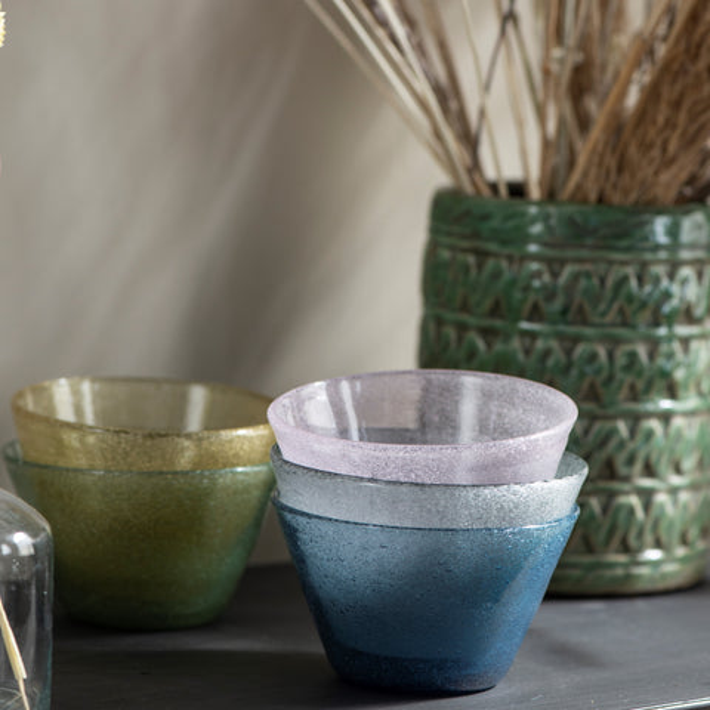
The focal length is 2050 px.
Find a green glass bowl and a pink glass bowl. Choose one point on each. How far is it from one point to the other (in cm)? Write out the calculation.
Green glass bowl: at (142, 425), depth ≈ 101.2 cm
Pink glass bowl: at (425, 426), depth ≈ 94.5 cm
Gap in the image plane ≈ 13.7 cm
Depth gap = 101.2 - 94.5 = 6.7 cm
Total distance = √(gap in the image plane² + depth gap²) = √(13.7² + 6.7²) = 15.3 cm
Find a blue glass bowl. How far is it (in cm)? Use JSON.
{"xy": [422, 596], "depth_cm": 85.4}
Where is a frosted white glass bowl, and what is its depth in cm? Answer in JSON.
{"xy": [428, 497], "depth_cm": 84.3}
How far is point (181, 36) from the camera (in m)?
1.037
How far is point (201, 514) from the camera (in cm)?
93.3
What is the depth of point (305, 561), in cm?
87.6
